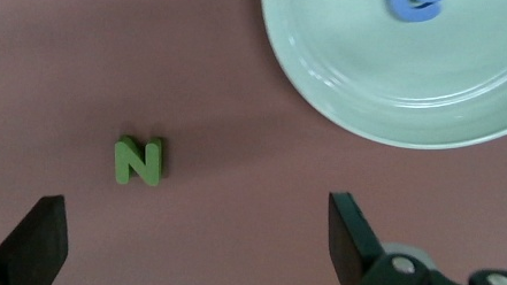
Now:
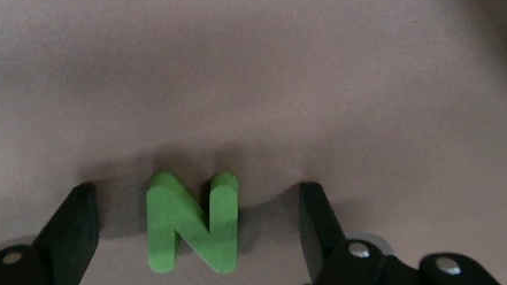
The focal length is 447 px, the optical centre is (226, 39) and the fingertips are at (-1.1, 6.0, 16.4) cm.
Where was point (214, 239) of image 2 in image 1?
[148, 169]
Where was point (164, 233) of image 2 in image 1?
[123, 165]
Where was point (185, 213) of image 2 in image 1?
[133, 155]
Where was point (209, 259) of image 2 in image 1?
[146, 178]
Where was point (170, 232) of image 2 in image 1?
[126, 164]
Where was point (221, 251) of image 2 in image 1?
[151, 175]
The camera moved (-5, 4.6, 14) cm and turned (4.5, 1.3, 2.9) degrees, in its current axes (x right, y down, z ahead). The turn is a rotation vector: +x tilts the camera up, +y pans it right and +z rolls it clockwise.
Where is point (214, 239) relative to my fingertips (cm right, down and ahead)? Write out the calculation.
Same point in image 1: (148, 169)
Lens distortion: small
Corrected for the turn = (148, 169) rotated by (-4.5, -1.3, -2.9) degrees = (143, 213)
Disparity in x = 143 - 214 = -71 px
Pixels from centre = 143 - 226 = -83 px
Depth = (focal length × move right - pixels from centre × move ahead) / disparity = (447 × (-5) - (-83) × 14) / (-71) = (-2235 - (-1162)) / (-71) = -1073 / (-71) = 15.1 cm
Right of the camera = (x - centre x) × depth / focal length = (214 - 226) × 15.1 / 447 = -0.4 cm
Down from the camera = (y - centre y) × depth / focal length = (239 - 39) × 15.1 / 447 = 6.8 cm
Offset = (right, down, depth) - fingertips = (-0.4, 6.8, 15.1) - (-1.1, 6.0, 16.4) = (0.7, 0.8, -1.3) cm
Is that point where the fingertips would close? yes
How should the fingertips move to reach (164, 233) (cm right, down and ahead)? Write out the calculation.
Same point in image 1: (123, 165)
Lens distortion: small
Corrected for the turn = (123, 165) rotated by (-4.5, -1.3, -2.9) degrees = (117, 210)
Disparity in x = 117 - 164 = -47 px
Pixels from centre = 117 - 226 = -109 px
Depth = (focal length × move right - pixels from centre × move ahead) / disparity = (447 × (-5) - (-109) × 14) / (-47) = (-2235 - (-1526)) / (-47) = -709 / (-47) = 15.1 cm
Right of the camera = (x - centre x) × depth / focal length = (164 - 226) × 15.1 / 447 = -2.1 cm
Down from the camera = (y - centre y) × depth / focal length = (233 - 39) × 15.1 / 447 = 6.6 cm
Offset = (right, down, depth) - fingertips = (-2.1, 6.6, 15.1) - (-1.1, 6.0, 16.4) = (-1.0, 0.6, -1.3) cm
Is that point where the fingertips would close? yes
